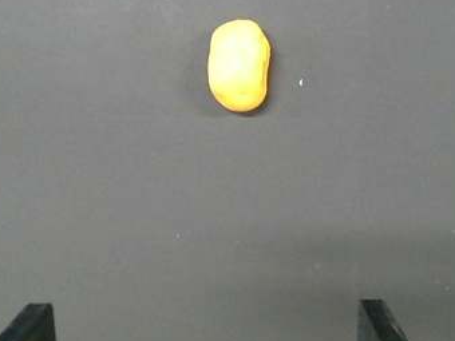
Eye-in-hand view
Prompt: depth from camera for the potato
1: 20.1 in 2: 13.3 in
Response: 1

Prompt: Can you estimate how long the potato is?
1: 3.7 in 2: 8.0 in
Response: 1

Prompt: Looking at the potato, how wide is it?
1: 1.1 in 2: 5.3 in 3: 2.4 in 4: 0.5 in
Response: 3

